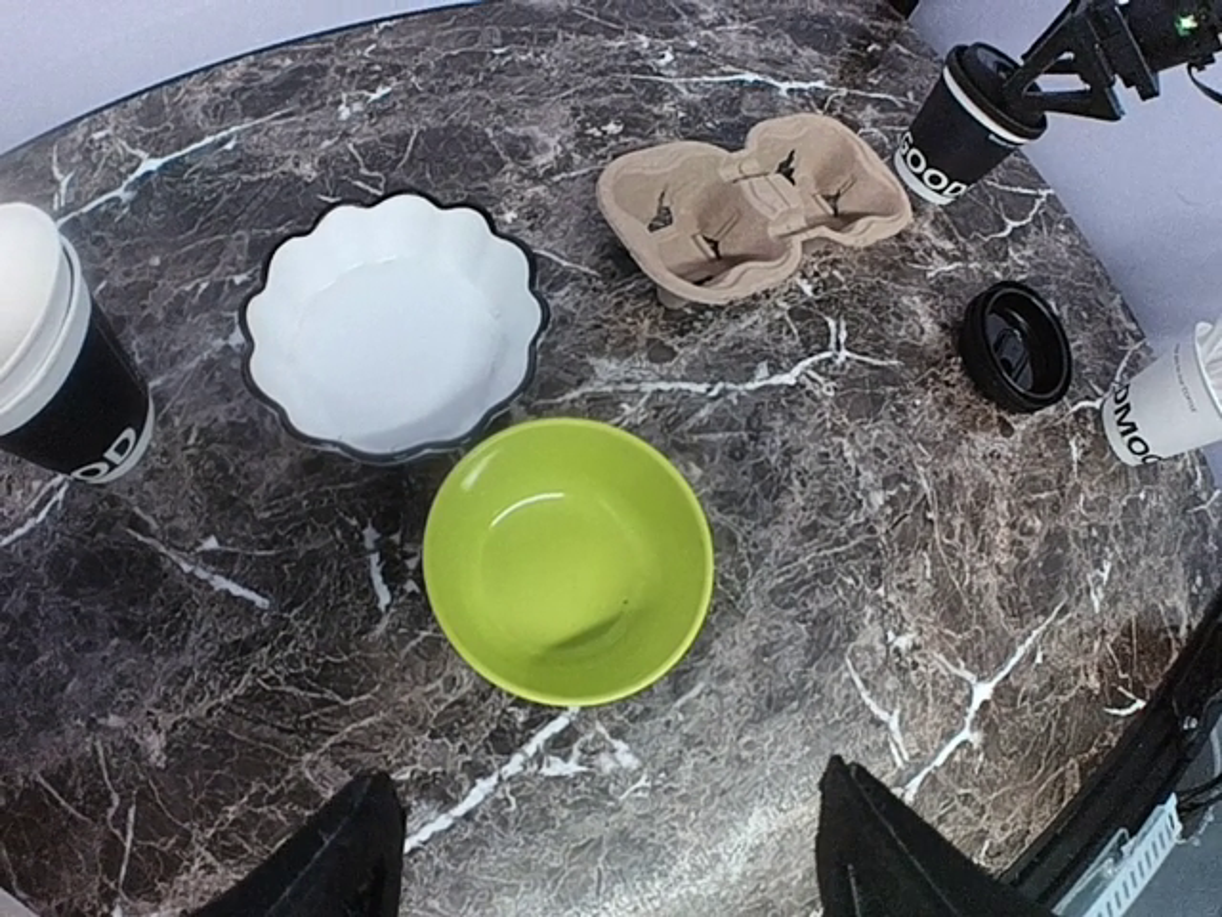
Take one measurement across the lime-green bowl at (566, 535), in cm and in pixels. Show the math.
Physical size ≈ 11.2 cm
Edge pixels: (424, 561), (713, 561)
Size in the image = 713 − 424 = 289 px
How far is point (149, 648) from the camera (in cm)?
24.5
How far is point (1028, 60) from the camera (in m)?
0.292
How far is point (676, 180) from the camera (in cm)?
35.4
